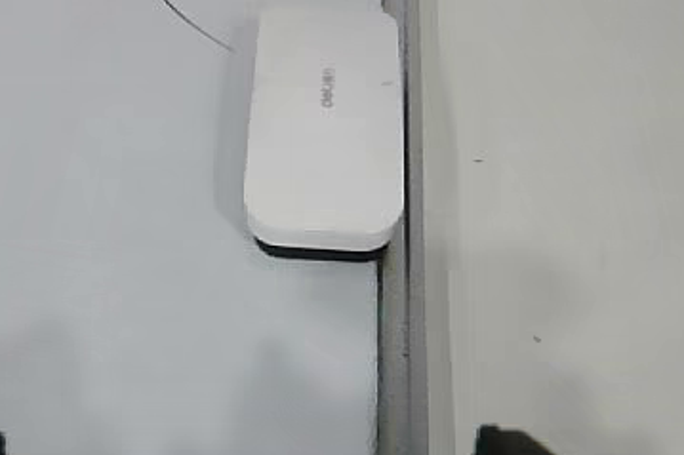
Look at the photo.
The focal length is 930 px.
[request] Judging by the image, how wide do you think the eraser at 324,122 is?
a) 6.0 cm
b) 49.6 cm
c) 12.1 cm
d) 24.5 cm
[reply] a
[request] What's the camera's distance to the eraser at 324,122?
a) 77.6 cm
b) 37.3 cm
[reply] b
